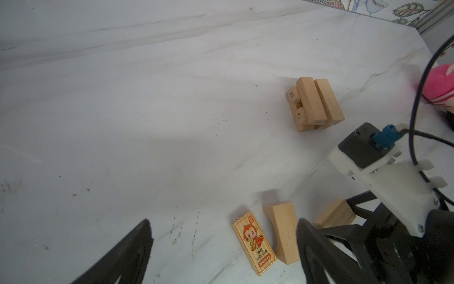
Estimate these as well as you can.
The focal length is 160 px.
**If this photo were printed on thin paper and viewed from the front, which side would the white bracket @ column 393, row 181 be on, left or right?
[A] left
[B] right**
B

**If the gripper slid straight sideways into the blue plug @ column 386, row 134, which side of the blue plug @ column 386, row 134, as the camera sees it, would take the hit, right or left?
[A] right
[B] left**
B

